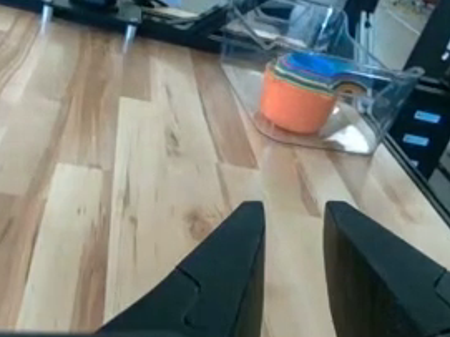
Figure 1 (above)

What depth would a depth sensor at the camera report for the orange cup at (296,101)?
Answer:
About 21.8 in.
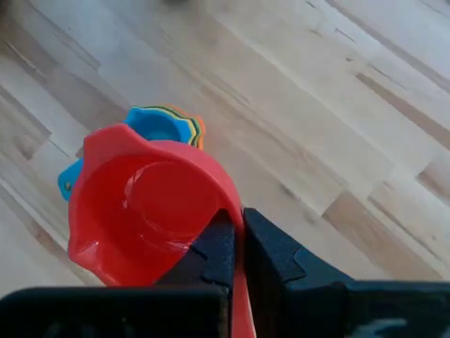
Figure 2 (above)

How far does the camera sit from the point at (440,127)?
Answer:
About 12.5 in.
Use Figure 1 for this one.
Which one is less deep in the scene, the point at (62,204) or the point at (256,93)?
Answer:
The point at (62,204).
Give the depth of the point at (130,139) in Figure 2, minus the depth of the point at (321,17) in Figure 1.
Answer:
-25.0 in.
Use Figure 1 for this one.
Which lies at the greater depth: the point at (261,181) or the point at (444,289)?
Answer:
The point at (261,181).
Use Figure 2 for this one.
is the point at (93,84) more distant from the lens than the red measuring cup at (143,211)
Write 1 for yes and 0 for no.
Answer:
1
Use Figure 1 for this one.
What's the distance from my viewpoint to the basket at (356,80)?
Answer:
About 21.3 in.
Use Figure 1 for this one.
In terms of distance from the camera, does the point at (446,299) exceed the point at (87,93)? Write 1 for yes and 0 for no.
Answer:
0
